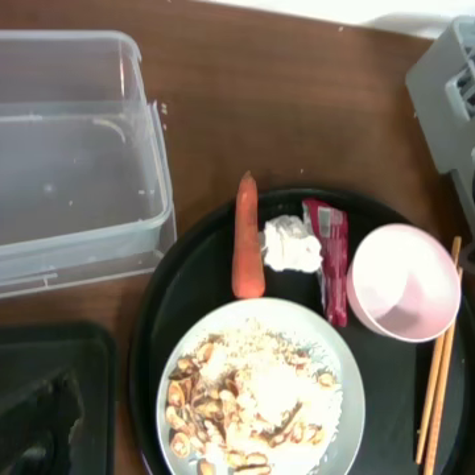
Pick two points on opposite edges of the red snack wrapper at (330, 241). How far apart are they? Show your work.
Real size: about 12.2 cm
Endpoints: (322, 202), (346, 313)
Apparent size = sqrt((346 - 322)^2 + (313 - 202)^2) = 114 px
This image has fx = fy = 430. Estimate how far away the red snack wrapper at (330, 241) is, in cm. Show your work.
Depth = focal length * real size / apparent size = 430 * 12.2 / 114 = 46.0 cm
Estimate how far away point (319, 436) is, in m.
0.389
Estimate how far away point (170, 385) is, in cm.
36.7
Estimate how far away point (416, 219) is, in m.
0.521
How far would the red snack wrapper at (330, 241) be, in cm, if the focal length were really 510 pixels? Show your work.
Depth = focal length * real size / apparent size = 510 * 12.2 / 114 = 54.6 cm
